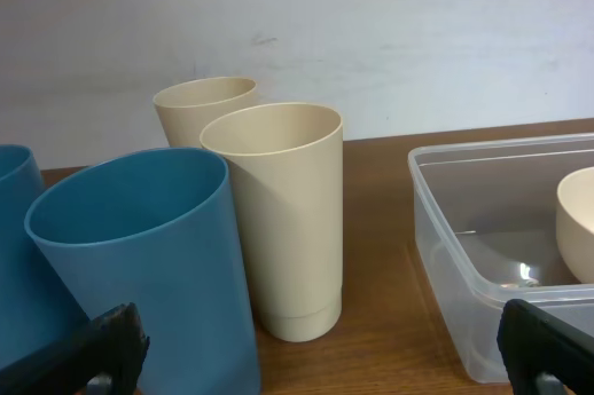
From the camera's point of view, which way should the gripper move to reach the blue cup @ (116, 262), left or right?
Answer: left
Nudging the blue cup so it sits further from the image's vertical centre line means moving it which way, right or left?
Answer: left
